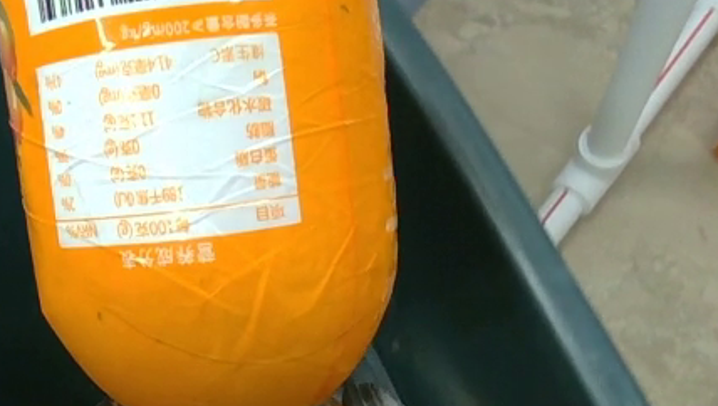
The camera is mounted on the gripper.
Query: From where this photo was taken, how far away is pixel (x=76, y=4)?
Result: 93 millimeters
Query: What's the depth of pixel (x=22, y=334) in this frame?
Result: 339 millimeters
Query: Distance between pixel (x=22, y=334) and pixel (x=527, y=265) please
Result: 271 millimeters
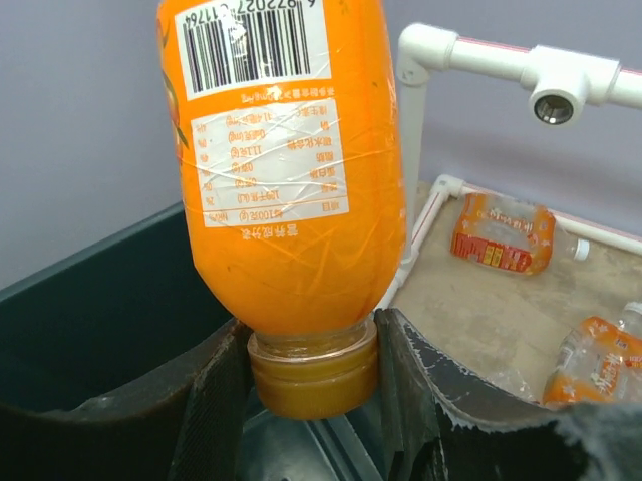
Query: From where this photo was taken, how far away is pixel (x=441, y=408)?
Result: 68 millimeters
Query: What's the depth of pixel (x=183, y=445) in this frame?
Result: 72 millimeters
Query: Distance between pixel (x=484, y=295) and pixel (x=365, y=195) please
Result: 595 millimeters
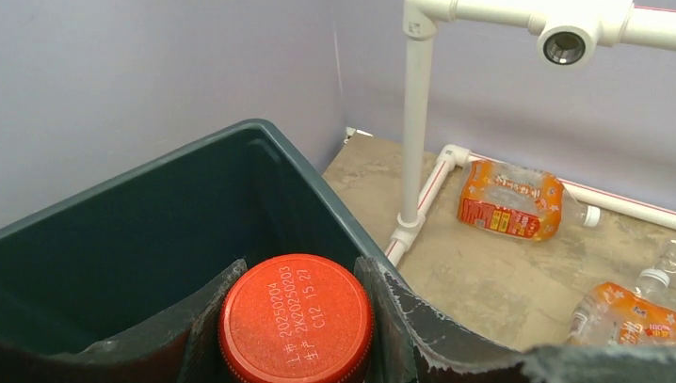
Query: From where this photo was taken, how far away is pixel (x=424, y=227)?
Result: 661 millimeters
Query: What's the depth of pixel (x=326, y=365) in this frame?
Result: 90 millimeters
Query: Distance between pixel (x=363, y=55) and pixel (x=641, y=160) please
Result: 448 millimeters
